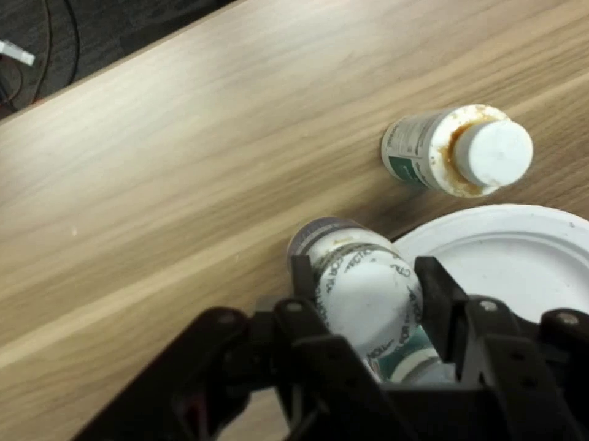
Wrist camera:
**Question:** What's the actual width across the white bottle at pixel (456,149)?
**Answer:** 4.0 centimetres

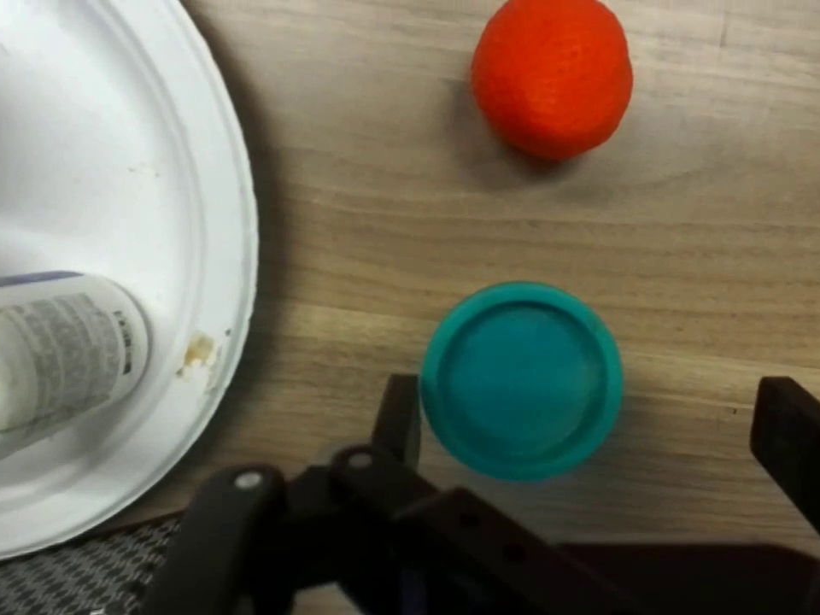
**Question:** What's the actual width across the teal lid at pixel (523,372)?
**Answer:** 5.1 centimetres

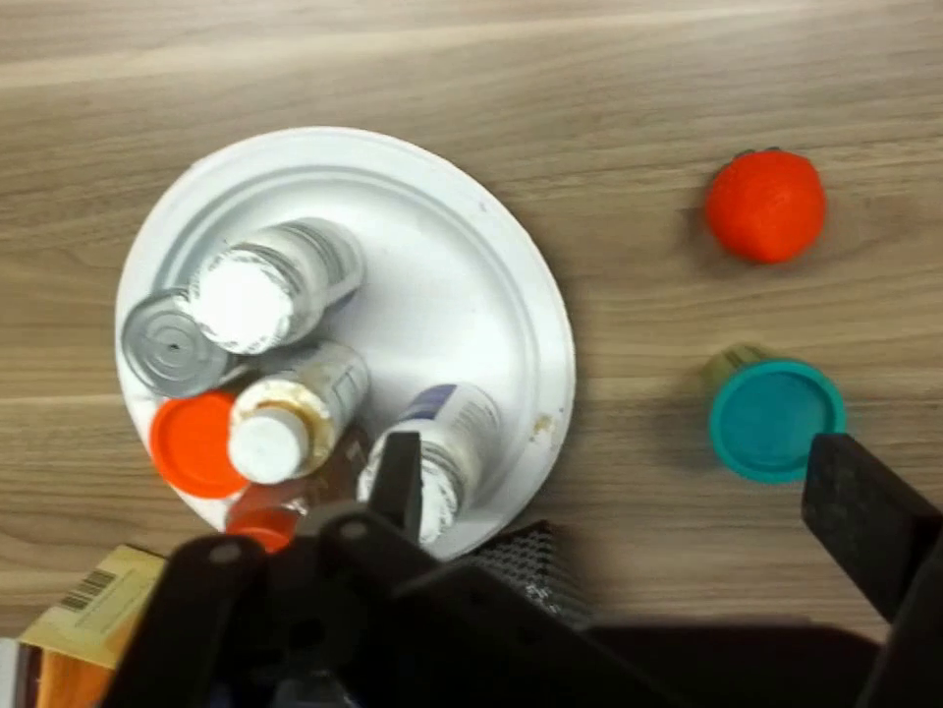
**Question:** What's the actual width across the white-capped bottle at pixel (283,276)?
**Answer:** 4.3 centimetres

